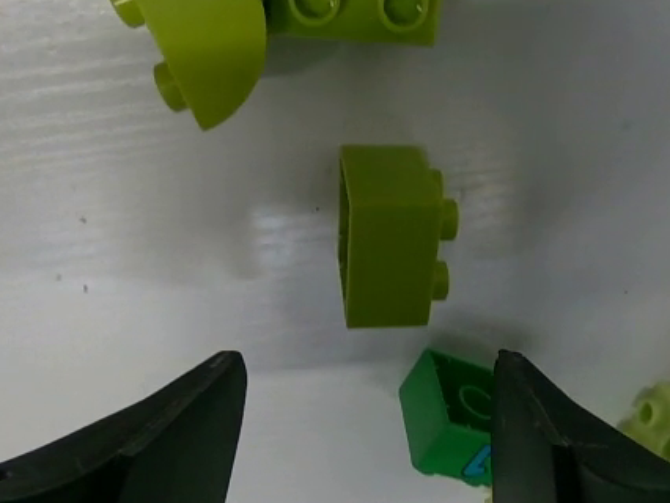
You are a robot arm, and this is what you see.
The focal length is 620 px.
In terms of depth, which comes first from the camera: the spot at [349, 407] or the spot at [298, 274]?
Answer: spot at [298, 274]
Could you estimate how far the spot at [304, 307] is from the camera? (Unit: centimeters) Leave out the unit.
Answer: 17
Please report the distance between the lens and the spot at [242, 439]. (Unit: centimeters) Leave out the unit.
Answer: 20
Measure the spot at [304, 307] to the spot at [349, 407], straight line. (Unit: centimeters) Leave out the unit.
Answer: 4
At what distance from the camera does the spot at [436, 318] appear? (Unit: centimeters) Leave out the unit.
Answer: 18
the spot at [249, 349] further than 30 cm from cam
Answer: no
